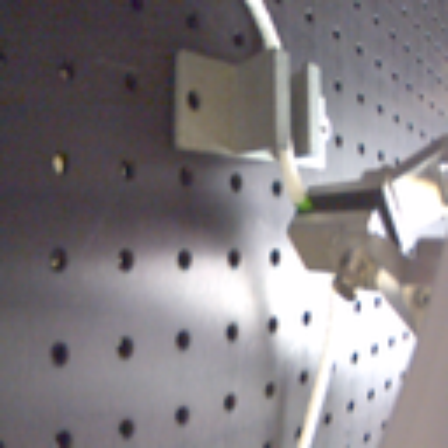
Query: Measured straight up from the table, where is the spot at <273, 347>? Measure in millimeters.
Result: 0
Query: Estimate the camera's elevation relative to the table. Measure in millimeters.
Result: 127
